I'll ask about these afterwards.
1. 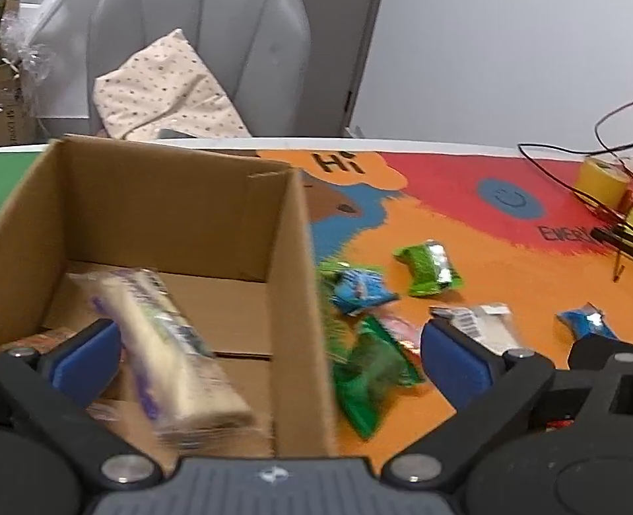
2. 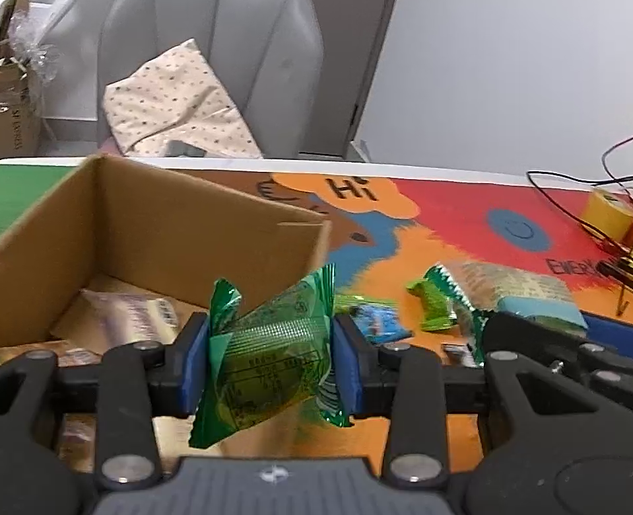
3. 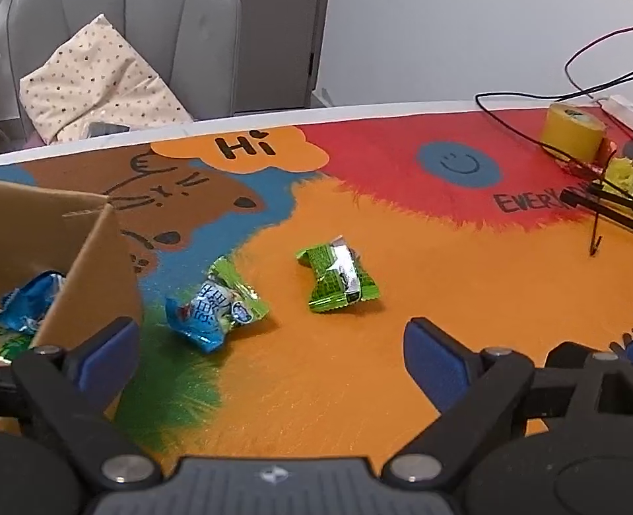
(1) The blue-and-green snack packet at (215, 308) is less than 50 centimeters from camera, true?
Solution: Yes
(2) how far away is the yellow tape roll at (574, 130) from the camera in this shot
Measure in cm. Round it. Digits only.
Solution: 52
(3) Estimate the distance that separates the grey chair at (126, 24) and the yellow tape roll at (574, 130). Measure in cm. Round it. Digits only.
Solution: 85
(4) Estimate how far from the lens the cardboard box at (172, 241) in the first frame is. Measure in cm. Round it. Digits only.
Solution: 32
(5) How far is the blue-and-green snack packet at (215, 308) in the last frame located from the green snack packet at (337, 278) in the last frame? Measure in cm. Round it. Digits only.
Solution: 8
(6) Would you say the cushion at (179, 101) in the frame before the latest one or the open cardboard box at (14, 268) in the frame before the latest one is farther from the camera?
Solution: cushion
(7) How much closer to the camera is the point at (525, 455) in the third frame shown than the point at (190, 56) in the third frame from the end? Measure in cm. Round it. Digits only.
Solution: 87
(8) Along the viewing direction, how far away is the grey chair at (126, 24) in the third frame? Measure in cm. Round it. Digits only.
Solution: 87
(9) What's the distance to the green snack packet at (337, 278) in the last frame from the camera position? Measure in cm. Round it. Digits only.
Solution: 31
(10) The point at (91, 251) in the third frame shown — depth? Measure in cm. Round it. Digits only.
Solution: 19
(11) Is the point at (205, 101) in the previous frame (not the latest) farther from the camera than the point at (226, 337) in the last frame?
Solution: Yes
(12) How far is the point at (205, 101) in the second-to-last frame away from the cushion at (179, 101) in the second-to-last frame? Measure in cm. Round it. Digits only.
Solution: 5
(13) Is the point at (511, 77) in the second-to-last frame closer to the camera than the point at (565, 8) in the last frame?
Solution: No
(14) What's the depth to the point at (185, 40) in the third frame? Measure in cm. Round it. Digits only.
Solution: 89
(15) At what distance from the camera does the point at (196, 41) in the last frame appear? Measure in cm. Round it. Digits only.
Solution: 88
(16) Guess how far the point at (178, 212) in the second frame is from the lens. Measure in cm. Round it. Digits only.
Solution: 30
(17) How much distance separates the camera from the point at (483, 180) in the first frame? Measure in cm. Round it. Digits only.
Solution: 60
